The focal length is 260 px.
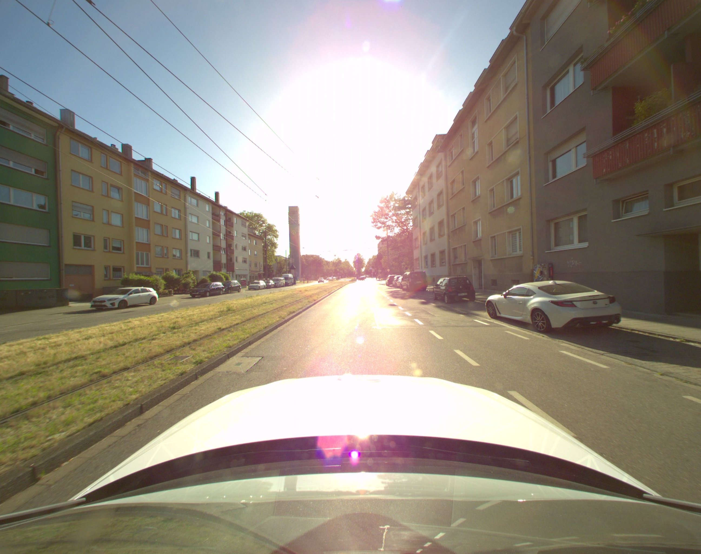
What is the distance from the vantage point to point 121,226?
28972 mm

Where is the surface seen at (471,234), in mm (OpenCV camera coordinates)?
(9249, -3258, 20937)

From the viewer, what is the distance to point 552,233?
12.4 metres

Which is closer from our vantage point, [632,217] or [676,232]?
[676,232]

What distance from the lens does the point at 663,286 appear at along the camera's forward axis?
769cm

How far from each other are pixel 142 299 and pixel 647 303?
92.0 feet

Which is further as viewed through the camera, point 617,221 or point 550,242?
point 550,242

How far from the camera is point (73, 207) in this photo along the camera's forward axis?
24178 millimetres

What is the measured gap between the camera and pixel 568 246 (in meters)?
11.5

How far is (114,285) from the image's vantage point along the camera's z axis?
27809 millimetres

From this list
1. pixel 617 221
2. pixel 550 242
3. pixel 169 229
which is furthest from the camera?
pixel 169 229

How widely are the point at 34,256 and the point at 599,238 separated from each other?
120ft

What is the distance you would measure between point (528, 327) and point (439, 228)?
22.7 meters

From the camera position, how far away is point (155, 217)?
33.8m

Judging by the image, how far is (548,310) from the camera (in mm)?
6810

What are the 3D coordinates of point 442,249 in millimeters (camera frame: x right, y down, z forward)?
(9343, -2761, 28264)

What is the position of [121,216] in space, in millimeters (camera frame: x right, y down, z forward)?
(-25847, -6484, 28977)

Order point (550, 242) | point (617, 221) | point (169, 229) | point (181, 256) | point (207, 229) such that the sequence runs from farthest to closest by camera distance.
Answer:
1. point (207, 229)
2. point (181, 256)
3. point (169, 229)
4. point (550, 242)
5. point (617, 221)

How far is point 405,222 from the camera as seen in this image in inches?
2276

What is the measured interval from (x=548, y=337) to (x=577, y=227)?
718 centimetres

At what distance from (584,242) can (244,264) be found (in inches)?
2342

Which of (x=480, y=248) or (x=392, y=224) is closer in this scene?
(x=480, y=248)

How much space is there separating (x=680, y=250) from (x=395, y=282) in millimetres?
29008
